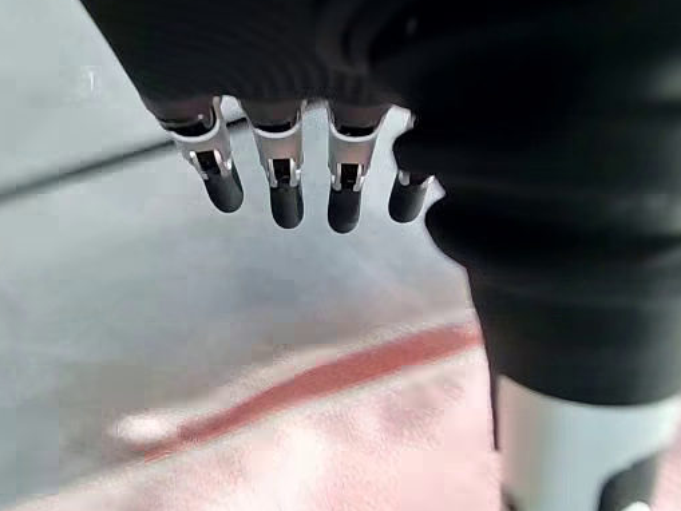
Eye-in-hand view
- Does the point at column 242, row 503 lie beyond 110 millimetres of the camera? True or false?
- true
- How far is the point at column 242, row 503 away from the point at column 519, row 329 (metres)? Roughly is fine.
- around 0.21 metres
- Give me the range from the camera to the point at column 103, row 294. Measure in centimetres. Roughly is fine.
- around 25 centimetres
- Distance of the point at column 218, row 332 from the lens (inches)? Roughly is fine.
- around 10 inches
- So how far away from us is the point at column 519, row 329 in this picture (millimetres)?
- around 77 millimetres
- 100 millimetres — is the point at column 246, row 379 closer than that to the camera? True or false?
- false
